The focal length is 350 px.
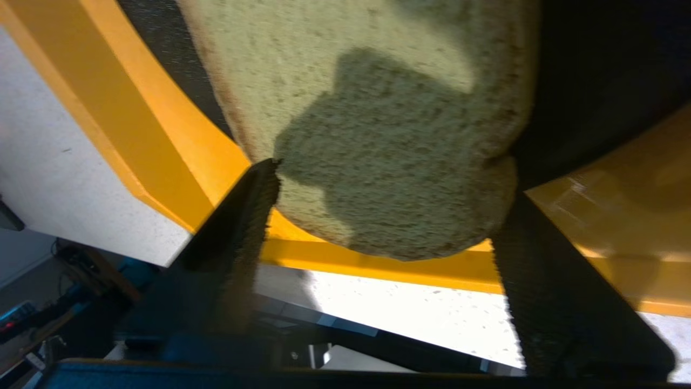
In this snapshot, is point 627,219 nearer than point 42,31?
Yes

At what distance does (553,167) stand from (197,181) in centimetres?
20.5

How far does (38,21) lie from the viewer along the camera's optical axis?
0.17 meters

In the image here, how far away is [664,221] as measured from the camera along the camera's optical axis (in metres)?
0.11

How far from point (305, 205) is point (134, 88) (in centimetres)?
15.2

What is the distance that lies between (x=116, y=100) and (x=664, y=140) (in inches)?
9.63

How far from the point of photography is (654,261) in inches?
4.51

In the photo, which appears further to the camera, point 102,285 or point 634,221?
point 102,285

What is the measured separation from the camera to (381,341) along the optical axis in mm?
448

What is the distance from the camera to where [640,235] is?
11.4 centimetres

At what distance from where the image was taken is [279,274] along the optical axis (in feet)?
0.82

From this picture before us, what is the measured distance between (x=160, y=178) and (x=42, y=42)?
0.09 m

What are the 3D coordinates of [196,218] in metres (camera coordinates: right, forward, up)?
(-0.100, 0.233, -0.014)

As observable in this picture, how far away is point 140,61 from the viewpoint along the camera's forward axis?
186 millimetres

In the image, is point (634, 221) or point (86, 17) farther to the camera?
point (86, 17)

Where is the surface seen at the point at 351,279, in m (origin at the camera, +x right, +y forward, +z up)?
(0.003, 0.211, -0.050)

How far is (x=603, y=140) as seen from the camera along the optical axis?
0.08m

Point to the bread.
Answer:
[378,134]
